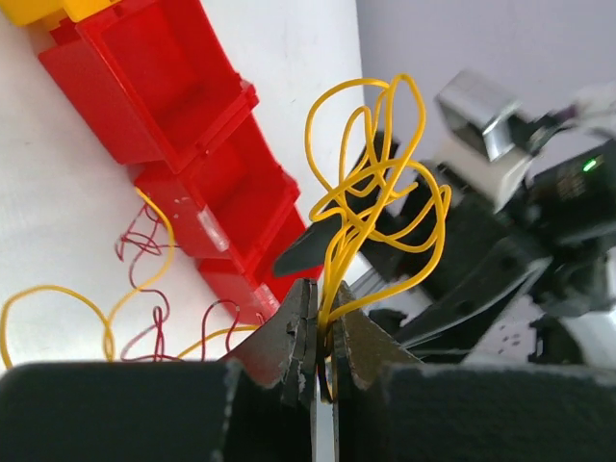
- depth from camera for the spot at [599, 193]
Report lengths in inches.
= 9.6
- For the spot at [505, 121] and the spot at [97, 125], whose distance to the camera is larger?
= spot at [97, 125]
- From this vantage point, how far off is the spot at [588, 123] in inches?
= 9.6
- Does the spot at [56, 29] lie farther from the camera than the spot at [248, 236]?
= No
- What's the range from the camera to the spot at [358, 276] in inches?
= 34.0
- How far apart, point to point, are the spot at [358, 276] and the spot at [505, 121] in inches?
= 26.2
